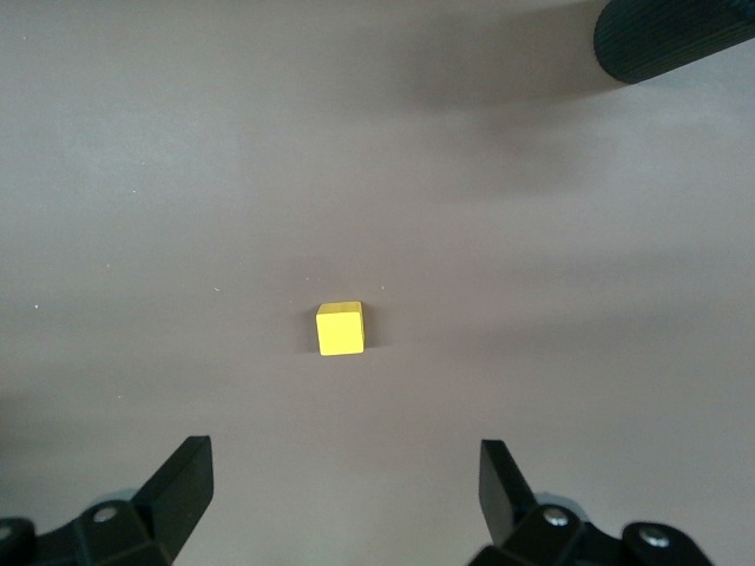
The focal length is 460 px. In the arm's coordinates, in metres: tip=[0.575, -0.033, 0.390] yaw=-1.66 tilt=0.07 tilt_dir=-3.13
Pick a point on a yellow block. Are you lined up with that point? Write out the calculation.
Yellow block: pixel (339, 318)
Going straight down, the gripper lands at: (366, 275)
Gap right in the picture ≈ -0.029 m
Gap up in the picture ≈ -0.041 m
Picture right, in the arm's axes = (cos(yaw), sin(yaw)) = (cos(-1.66), sin(-1.66)) = (-0.089, -0.996)
Picture up, in the arm's axes = (-sin(yaw), cos(yaw)) = (0.996, -0.089)
Move = gap right × picture right + gap up × picture up = -0.029 × (-0.089, -0.996) + (-0.041) × (0.996, -0.089) = (-0.038, 0.033) m
Target = tip + move = (0.575, -0.033) + (-0.038, 0.033) = (0.537, 0.000) m
Distance to move = √((-0.038)² + 0.033²) = 0.050 m
Lined up (within 0.02 m)? 0.050 ≥ 0.02, so no
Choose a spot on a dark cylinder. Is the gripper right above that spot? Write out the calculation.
Dark cylinder: pixel (645, 38)
Going straight down, the gripper lands at: (366, 275)
Gap right in the picture ≈ 0.257 m
Gap up in the picture ≈ 0.230 m
Picture right, in the arm's axes = (cos(yaw), sin(yaw)) = (cos(-1.66), sin(-1.66)) = (-0.089, -0.996)
Picture up, in the arm's axes = (-sin(yaw), cos(yaw)) = (0.996, -0.089)
Move = gap right × picture right + gap up × picture up = 0.257 × (-0.089, -0.996) + 0.230 × (0.996, -0.089) = (0.206, -0.276) m
Target = tip + move = (0.575, -0.033) + (0.206, -0.276) = (0.781, -0.309) m
Distance to move = √(0.206² + (-0.276)²) = 0.344 m
Lined up (within 0.02 m)? 0.344 ≥ 0.02, so no
